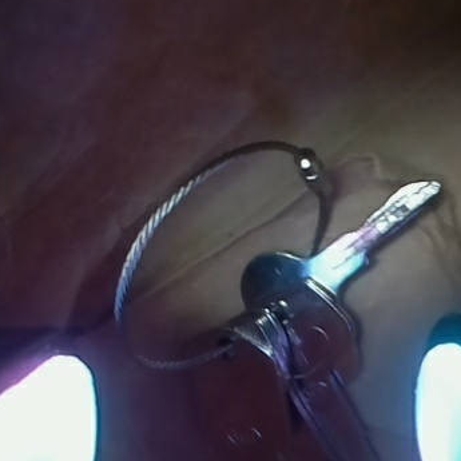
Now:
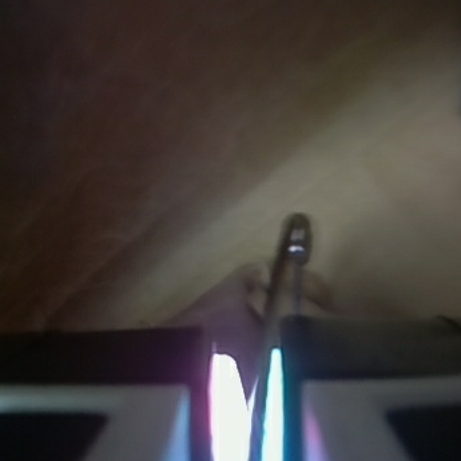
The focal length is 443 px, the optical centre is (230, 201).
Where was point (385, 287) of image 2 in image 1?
out of view
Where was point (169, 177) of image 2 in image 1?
[262, 50]
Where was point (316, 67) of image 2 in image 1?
out of view
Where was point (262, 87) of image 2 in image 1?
out of view
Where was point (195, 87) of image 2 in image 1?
out of view
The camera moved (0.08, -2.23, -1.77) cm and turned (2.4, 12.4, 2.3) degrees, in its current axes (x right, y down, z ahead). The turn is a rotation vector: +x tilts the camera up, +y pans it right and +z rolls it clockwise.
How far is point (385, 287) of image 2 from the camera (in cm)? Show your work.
Match in image 1: out of view, so can't triangulate
Depth ≈ 11.9 cm
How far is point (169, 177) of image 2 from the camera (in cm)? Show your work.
Match in image 1: (262, 50)
Lens distortion: small
With the camera's turn undone = (262, 50) rotated by (-2.4, -12.4, -2.3) degrees = (160, 70)
Parallax in y = 70 − 177 = -107 px
Pixels from centre = 70 − 201 = -131 px
Depth = (focal length × move down − pixels from centre × move ahead) / parallax = (443 × (-2.23) − (-131) × (-1.77)) / (-107) = (-987.89 − 231.87) / (-107) = -1219.76 / (-107) = 11.4 cm
